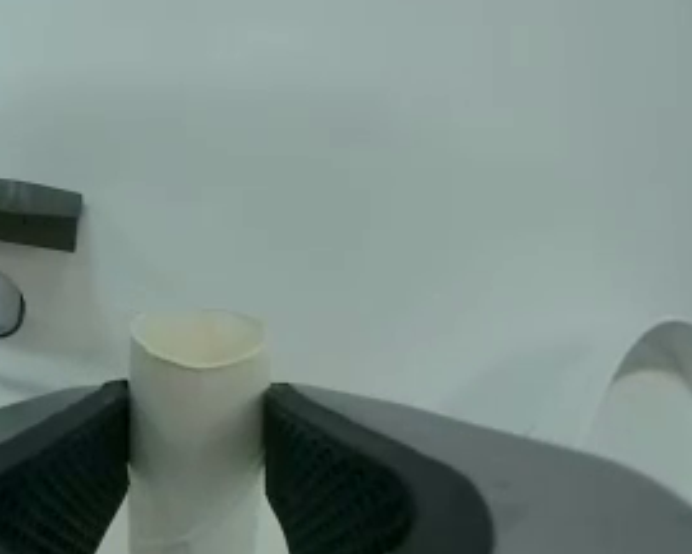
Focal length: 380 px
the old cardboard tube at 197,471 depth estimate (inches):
4.1
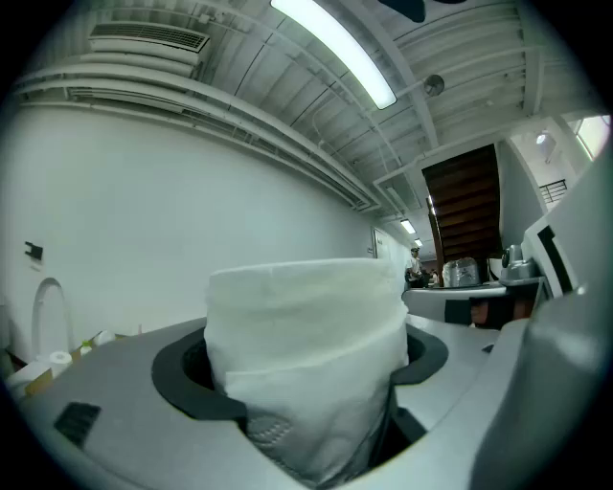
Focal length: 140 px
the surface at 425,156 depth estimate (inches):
61.2
